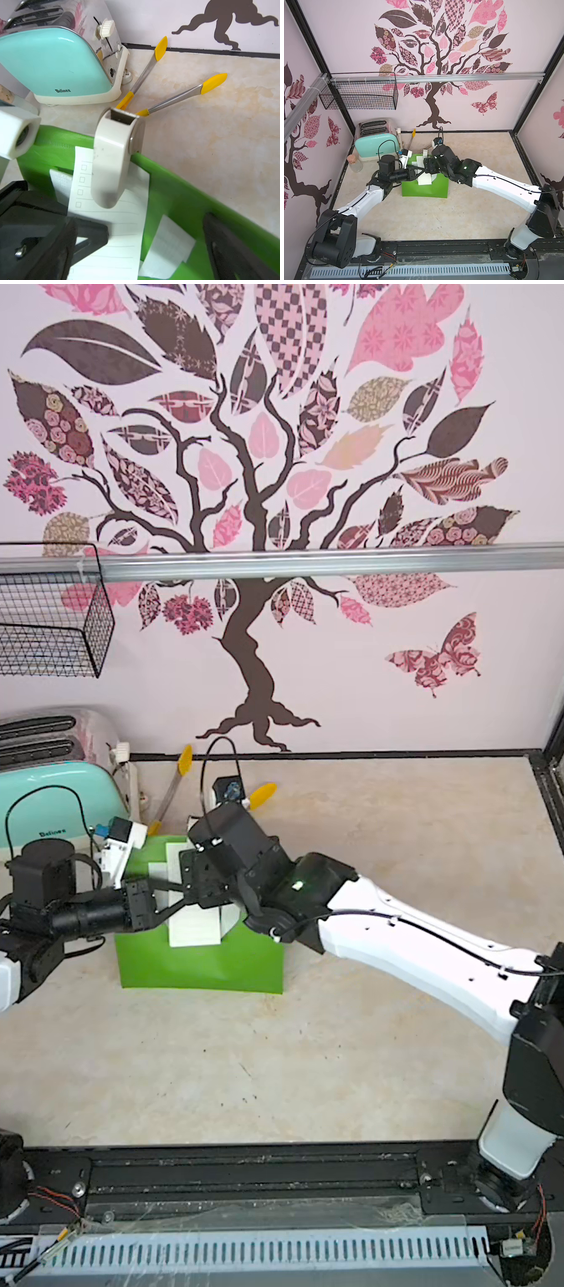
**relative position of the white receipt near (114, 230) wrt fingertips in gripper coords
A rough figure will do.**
2cm left, 5cm down and 3cm forward

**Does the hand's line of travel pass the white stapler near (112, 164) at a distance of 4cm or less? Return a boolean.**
True

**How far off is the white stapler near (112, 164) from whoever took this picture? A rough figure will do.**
Approximately 11cm

